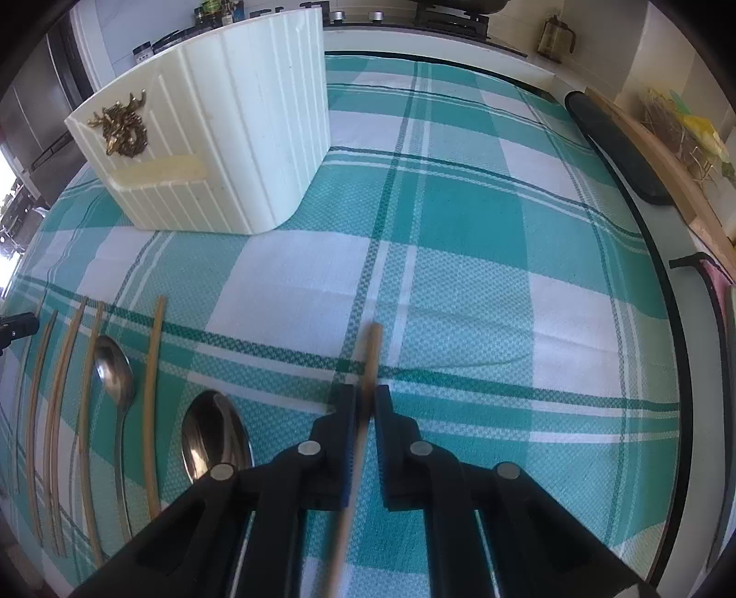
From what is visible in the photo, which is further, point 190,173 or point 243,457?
point 190,173

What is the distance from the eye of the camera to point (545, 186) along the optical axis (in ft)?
0.631

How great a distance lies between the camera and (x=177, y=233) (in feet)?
0.554

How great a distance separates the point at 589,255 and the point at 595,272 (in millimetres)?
15

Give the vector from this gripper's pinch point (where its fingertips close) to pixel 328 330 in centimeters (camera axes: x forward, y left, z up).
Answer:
(1.0, 1.8, 3.1)

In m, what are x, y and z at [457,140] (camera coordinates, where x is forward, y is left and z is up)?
(0.214, -0.087, 0.165)

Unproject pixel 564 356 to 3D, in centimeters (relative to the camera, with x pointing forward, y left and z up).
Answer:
(13.1, -11.5, -2.2)

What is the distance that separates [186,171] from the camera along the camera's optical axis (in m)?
0.116

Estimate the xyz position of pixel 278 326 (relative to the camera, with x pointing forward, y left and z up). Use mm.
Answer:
(140, 43, -4)

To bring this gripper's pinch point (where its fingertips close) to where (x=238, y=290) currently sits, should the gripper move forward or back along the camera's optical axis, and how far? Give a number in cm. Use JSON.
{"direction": "forward", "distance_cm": 1.9}

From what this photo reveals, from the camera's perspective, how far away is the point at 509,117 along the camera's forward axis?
251 mm

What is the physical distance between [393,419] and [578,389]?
0.115 meters

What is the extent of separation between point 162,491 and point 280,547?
0.115 metres

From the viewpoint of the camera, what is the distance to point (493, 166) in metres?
0.198

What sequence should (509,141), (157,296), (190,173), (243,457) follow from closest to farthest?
(243,457) → (190,173) → (157,296) → (509,141)

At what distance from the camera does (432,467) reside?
0.069 meters

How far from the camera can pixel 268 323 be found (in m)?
0.140

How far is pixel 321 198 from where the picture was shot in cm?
17.7

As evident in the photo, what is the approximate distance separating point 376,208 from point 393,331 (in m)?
0.085

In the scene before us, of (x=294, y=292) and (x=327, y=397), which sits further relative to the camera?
(x=294, y=292)

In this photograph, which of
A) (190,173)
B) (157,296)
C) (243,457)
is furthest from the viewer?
(157,296)

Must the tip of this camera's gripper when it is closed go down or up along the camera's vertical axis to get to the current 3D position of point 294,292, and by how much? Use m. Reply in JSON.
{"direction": "up", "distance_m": 0.050}

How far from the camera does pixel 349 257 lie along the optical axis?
0.514 feet

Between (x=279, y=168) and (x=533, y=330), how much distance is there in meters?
0.166

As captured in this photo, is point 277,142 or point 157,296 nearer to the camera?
point 277,142

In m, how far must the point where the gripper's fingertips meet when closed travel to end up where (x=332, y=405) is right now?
0.016

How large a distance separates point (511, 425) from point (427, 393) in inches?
1.84
